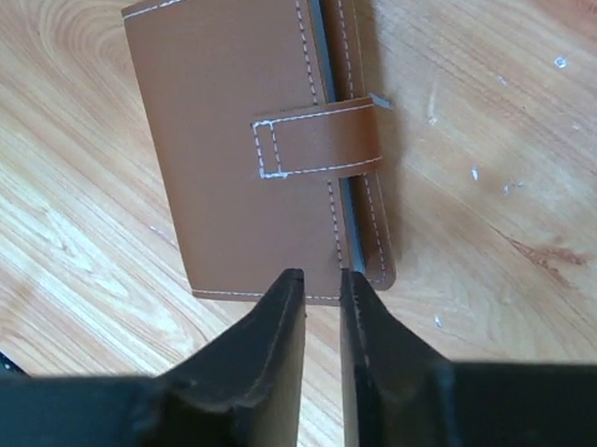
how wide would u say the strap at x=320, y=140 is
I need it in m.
0.021 m
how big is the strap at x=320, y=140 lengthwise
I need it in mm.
37 mm
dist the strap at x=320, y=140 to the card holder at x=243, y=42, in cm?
3.7 cm
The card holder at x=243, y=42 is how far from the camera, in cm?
15.8 cm
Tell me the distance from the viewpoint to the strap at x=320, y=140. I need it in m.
0.156 m
